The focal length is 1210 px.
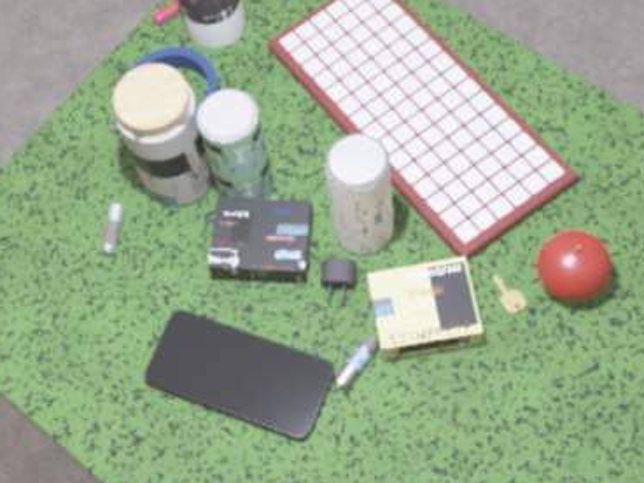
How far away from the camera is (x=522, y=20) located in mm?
2262

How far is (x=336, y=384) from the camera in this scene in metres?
1.06

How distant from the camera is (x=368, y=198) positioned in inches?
40.21

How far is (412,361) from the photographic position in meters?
1.08

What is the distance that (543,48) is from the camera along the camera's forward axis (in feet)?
7.33

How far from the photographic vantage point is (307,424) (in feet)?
3.45

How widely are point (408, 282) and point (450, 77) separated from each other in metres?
0.22

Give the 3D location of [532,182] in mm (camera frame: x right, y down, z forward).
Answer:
(187, -52, 1122)

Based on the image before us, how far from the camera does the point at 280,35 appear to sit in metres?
1.22

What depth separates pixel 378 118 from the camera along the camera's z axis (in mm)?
1167

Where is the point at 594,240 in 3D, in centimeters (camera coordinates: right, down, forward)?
(22.6, 0.0, 105.8)

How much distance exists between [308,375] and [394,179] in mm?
203

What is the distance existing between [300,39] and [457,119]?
0.585 ft

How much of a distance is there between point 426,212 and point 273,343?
0.601ft

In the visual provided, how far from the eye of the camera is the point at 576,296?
3.469 ft

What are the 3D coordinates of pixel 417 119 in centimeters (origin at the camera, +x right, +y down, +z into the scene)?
(8.8, -11.3, 115.9)
